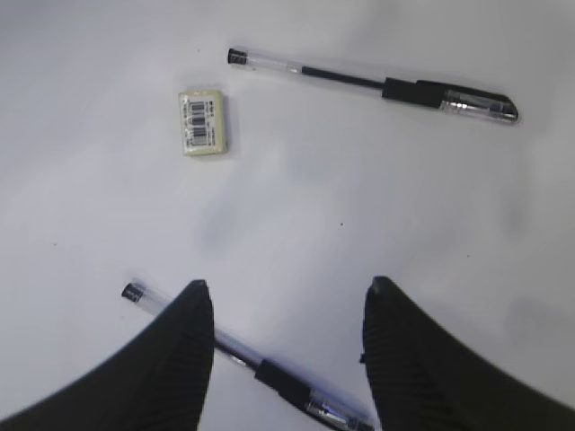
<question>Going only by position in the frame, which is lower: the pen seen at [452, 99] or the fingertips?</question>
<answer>In the frame, the fingertips appear lower than the pen seen at [452, 99].</answer>
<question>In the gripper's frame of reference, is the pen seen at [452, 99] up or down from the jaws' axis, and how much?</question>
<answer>It's 1.0 in up in the gripper's frame.</answer>
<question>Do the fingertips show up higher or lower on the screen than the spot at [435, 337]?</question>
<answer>The fingertips are higher in the shot.</answer>
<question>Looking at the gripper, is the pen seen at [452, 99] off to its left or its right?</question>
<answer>The answer is right.</answer>
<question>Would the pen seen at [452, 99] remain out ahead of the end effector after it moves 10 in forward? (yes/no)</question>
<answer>No.</answer>
